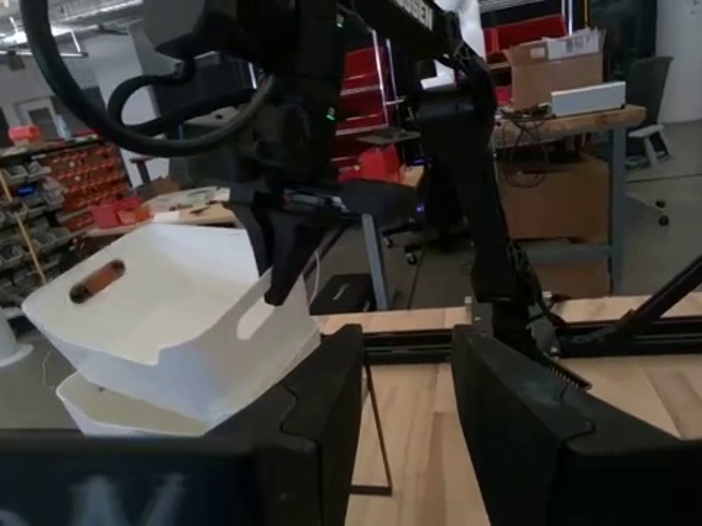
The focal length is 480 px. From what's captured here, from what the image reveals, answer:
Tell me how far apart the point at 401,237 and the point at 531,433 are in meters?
3.75

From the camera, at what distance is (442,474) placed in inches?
20.41

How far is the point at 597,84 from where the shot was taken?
2.19 m

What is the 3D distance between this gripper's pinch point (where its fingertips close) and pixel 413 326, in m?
0.74

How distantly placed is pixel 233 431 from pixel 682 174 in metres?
4.91

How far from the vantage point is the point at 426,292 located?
2.91m

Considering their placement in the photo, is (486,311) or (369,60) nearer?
(486,311)

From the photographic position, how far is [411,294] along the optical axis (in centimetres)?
294.4

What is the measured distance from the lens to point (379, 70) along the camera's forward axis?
4027 millimetres

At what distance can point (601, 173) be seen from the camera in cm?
212.7

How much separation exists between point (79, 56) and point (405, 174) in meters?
4.38

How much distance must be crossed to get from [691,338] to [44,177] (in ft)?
14.25

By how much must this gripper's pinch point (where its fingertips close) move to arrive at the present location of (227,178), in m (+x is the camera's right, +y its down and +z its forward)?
(-0.102, -0.079, 0.229)

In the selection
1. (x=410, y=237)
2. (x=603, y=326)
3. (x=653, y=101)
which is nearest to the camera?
(x=603, y=326)

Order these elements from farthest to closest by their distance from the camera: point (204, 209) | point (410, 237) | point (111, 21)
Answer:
point (111, 21) → point (410, 237) → point (204, 209)

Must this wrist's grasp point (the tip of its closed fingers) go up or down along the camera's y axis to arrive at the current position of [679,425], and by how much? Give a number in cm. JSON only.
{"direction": "down", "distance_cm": 16.6}

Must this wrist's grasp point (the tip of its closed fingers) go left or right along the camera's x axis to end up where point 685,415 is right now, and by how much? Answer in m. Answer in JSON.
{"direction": "right", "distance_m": 0.375}

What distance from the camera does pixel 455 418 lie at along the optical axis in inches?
23.61

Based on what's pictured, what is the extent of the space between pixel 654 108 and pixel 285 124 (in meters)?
3.57

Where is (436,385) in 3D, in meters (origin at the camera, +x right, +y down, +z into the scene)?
(0.123, 0.175, 0.673)

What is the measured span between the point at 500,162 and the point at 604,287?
2.579 feet

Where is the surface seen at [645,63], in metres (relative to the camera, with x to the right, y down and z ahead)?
(2.001, -1.357, 3.111)

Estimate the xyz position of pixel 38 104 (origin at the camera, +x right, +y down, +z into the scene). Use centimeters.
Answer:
(-322.5, -164.0, 500.4)

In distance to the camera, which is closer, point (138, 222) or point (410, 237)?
point (138, 222)

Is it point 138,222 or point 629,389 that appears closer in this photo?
point 629,389

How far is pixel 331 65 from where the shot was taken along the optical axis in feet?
1.03

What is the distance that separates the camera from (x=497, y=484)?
79mm
